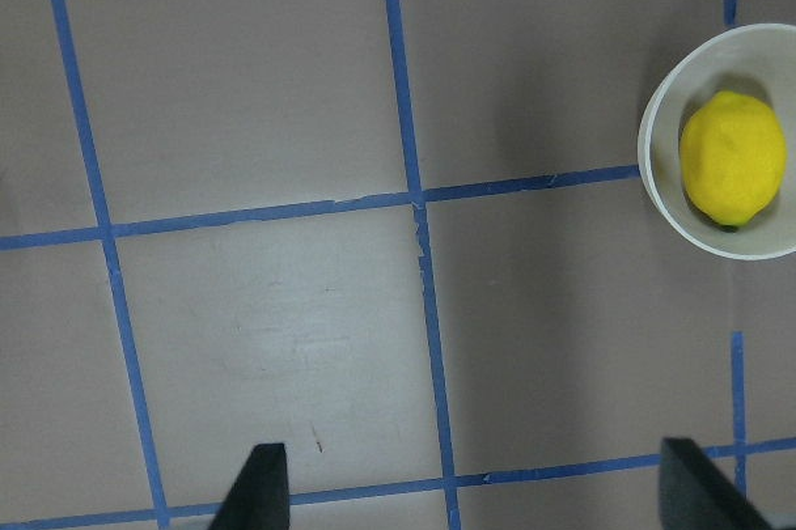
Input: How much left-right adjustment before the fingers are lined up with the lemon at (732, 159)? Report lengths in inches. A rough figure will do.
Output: 8 in to the right
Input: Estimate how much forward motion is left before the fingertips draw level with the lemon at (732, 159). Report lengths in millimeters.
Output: roughly 255 mm
